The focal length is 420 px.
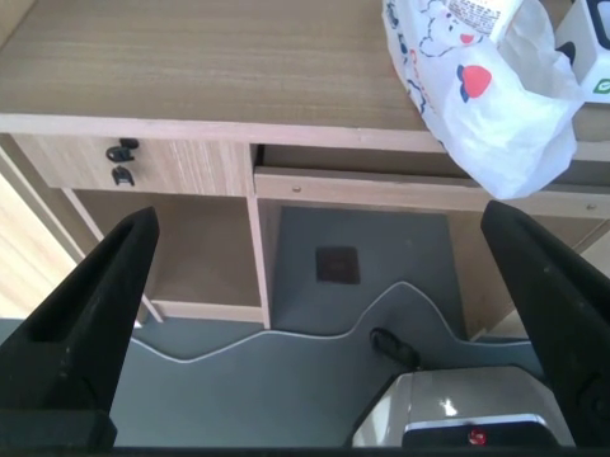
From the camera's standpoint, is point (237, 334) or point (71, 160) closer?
point (71, 160)

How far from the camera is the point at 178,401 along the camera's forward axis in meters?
0.92

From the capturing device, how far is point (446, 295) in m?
1.09

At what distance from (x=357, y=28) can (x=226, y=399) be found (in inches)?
31.10

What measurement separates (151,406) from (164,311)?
214 mm

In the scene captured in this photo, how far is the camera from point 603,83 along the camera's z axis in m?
0.46

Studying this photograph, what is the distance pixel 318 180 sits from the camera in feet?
1.74

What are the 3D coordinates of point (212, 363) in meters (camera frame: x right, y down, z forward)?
(-0.219, 0.320, 0.967)

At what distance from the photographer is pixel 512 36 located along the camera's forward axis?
48.1cm

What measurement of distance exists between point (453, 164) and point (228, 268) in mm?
591

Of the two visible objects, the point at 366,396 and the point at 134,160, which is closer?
the point at 134,160

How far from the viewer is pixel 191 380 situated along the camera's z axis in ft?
3.10

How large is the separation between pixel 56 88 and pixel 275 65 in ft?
0.83

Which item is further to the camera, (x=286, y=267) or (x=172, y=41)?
(x=286, y=267)

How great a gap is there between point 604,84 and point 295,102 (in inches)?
13.05

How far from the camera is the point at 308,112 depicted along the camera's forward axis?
0.45 metres

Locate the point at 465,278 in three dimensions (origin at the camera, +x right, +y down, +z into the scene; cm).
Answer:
(40.0, 12.6, 106.6)

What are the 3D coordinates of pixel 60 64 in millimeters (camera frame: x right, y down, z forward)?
(-293, -197, 478)

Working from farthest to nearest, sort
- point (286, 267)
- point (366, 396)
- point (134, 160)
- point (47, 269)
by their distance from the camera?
point (286, 267), point (366, 396), point (47, 269), point (134, 160)

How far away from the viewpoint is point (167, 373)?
0.95 meters

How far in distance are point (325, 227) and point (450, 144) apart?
31.49 inches

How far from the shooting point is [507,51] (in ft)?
1.56

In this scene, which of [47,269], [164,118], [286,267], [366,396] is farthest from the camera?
[286,267]
